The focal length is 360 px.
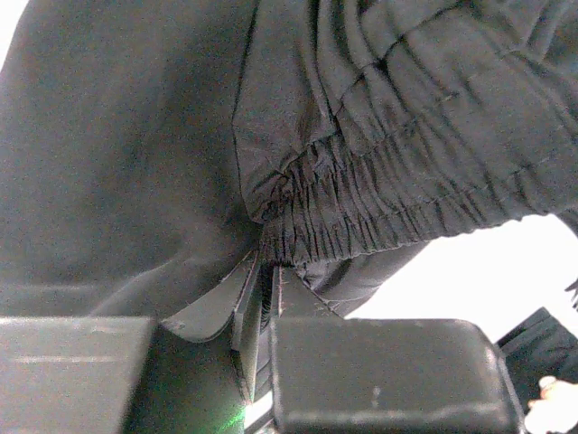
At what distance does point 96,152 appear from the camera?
121mm

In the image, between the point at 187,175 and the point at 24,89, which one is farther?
the point at 187,175

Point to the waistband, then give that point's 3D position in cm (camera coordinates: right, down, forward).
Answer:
(361, 226), at (3.3, 0.3, 14.7)

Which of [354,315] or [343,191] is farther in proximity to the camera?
[354,315]

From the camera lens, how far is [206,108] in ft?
0.432

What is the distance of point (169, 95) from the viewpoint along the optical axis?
120mm

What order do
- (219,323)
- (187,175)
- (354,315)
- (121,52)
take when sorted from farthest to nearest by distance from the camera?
(354,315) > (187,175) > (121,52) > (219,323)

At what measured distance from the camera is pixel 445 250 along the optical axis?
12.59 inches

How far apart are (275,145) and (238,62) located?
3.4cm

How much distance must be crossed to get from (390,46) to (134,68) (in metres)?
0.090

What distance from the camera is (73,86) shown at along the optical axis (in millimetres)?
105

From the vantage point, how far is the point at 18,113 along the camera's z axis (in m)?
0.104

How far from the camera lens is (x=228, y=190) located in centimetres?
15.6

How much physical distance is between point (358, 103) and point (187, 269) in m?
0.109

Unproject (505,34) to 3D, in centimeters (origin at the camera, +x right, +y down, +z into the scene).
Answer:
(8.0, -6.6, 12.6)

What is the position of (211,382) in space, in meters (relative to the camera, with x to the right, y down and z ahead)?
(-0.012, 0.029, 0.062)

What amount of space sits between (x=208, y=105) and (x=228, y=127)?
0.013 metres

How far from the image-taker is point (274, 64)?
0.132 meters
